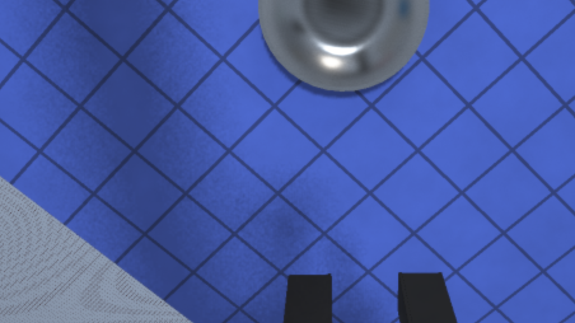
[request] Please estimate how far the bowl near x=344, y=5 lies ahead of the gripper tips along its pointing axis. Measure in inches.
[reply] Along the gripper's pointing direction, the bowl lies ahead of the fingertips by 10.2 inches.
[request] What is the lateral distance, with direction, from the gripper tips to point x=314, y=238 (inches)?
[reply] With respect to the gripper tips, the lateral displacement of point x=314, y=238 is 0.9 inches left.
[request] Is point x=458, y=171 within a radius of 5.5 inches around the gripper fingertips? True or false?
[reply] false
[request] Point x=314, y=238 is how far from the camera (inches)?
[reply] From the look of it, point x=314, y=238 is 18.5 inches from the camera.
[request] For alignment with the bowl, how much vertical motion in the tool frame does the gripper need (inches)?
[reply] The gripper-frame vertical offset from the gripper line to the bowl comes out to 1.8 inches up.
